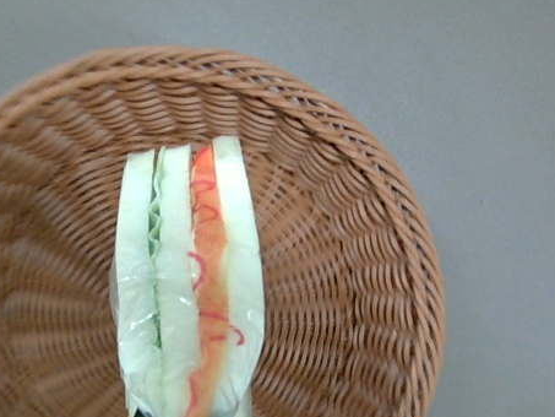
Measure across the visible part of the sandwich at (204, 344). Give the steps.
Real size: about 4.2 cm
Edge pixels: (118, 353), (264, 338)
Size in pixels = sqrt((264 - 118)^2 + (353 - 338)^2) = 147 px
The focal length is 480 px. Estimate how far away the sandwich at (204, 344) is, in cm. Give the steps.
Depth = focal length * real size / size in pixels = 480 * 4.2 / 147 = 13.7 cm
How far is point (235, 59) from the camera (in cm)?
22.6
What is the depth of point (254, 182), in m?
0.277
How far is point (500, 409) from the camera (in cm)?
31.7
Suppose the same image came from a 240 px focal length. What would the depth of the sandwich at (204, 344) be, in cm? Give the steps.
Depth = focal length * real size / size in pixels = 240 * 4.2 / 147 = 6.9 cm
